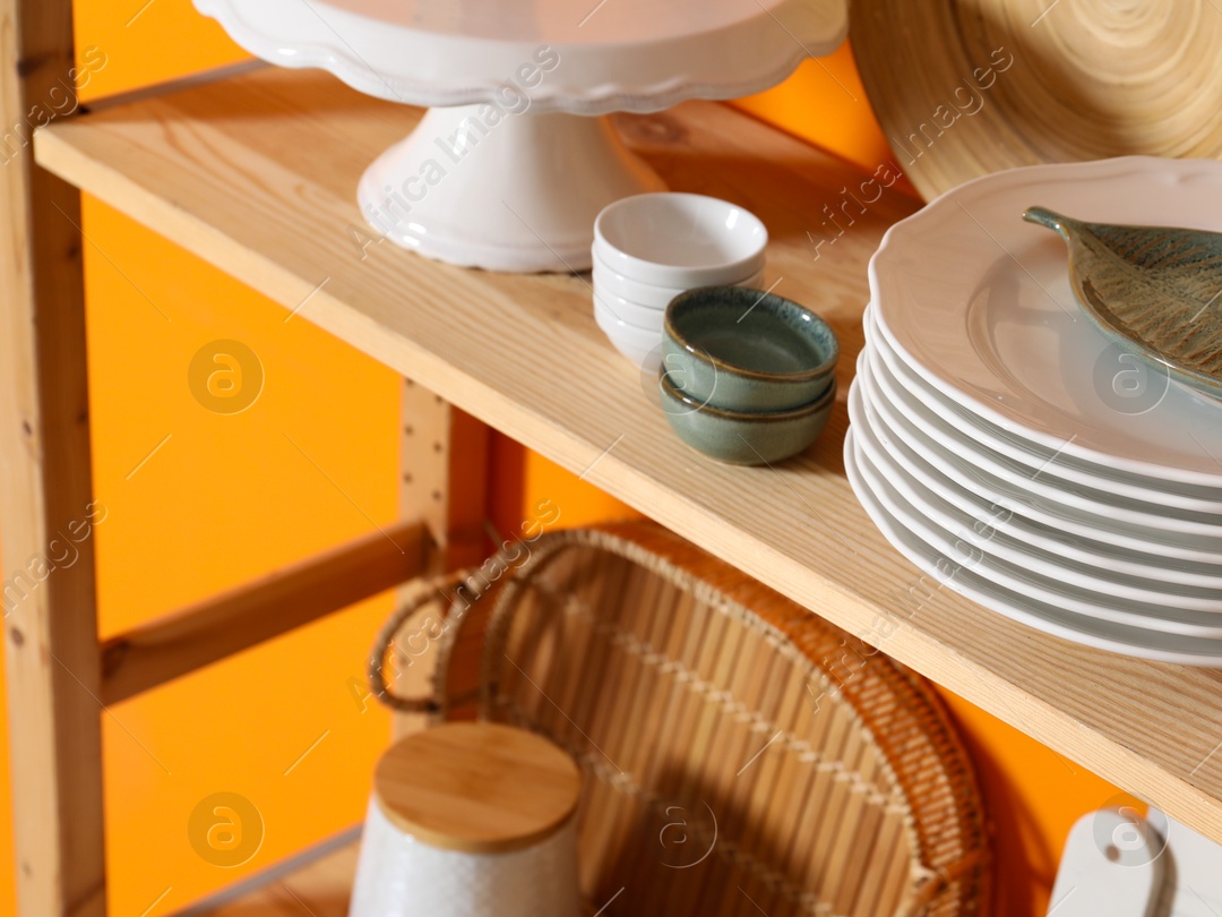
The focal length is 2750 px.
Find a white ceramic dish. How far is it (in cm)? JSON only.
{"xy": [1064, 362], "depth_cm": 101.9}
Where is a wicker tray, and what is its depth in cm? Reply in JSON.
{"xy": [720, 778], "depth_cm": 149.7}
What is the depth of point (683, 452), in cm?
107.8
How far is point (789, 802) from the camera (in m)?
1.468
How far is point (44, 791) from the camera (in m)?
1.424
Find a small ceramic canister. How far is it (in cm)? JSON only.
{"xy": [458, 868], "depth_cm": 141.7}
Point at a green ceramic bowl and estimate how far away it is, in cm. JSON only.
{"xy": [748, 350], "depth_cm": 109.8}
